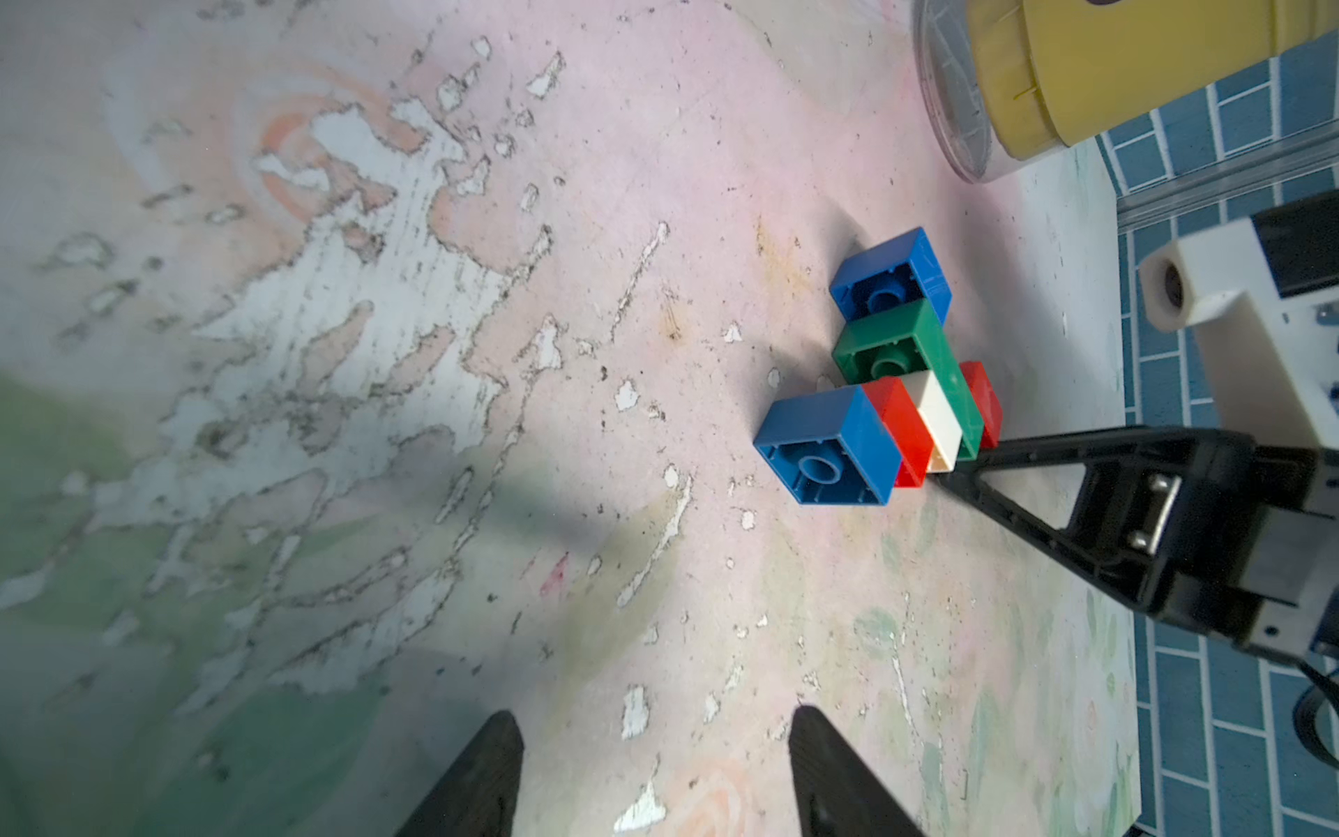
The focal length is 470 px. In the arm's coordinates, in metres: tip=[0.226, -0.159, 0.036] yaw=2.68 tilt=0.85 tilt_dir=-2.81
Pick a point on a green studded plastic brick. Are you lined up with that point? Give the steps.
Green studded plastic brick: at (895, 341)
Where the gripper would land if lowered vertically: (591, 677)
Gap right in the image ≈ 0.111 m
Gap up in the image ≈ 0.093 m
Image right, in the arm's axes = (cos(yaw), sin(yaw)) = (cos(2.68), sin(2.68)) = (-0.895, 0.445)
Image up, in the arm's axes = (-sin(yaw), cos(yaw)) = (-0.445, -0.895)
Move = gap right × image right + gap up × image up = 0.111 × (-0.895, 0.445) + 0.093 × (-0.445, -0.895) = (-0.141, -0.034) m
Goal = tip + move = (0.226, -0.159) + (-0.141, -0.034) = (0.085, -0.193) m
Length of the move = √((-0.141)² + (-0.034)²) = 0.145 m
Lined up (within 0.02 m)? 0.145 ≥ 0.02, so no
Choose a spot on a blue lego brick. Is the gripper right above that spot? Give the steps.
Blue lego brick: at (825, 443)
Where the gripper would land if lowered vertically: (591, 677)
Gap right in the image ≈ 0.069 m
Gap up in the image ≈ 0.056 m
Image right, in the arm's axes = (cos(yaw), sin(yaw)) = (cos(2.68), sin(2.68)) = (-0.895, 0.445)
Image up, in the arm's axes = (-sin(yaw), cos(yaw)) = (-0.445, -0.895)
Move = gap right × image right + gap up × image up = 0.069 × (-0.895, 0.445) + 0.056 × (-0.445, -0.895) = (-0.087, -0.019) m
Goal = tip + move = (0.226, -0.159) + (-0.087, -0.019) = (0.139, -0.178) m
Length of the move = √((-0.087)² + (-0.019)²) = 0.089 m
Lined up (within 0.02 m)? 0.089 ≥ 0.02, so no
